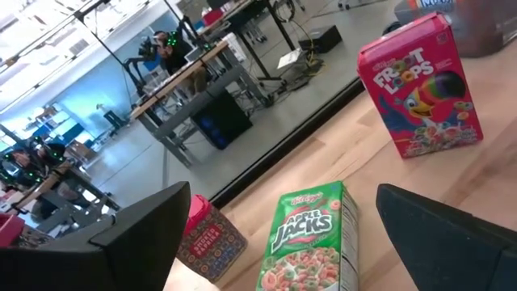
Where, right or left, would the red carton at (409, 69) be in a top-bottom flipped copy of the picture? right
If this photo were printed across a two-page spread, which page would the red carton at (409, 69) be on, right or left? right
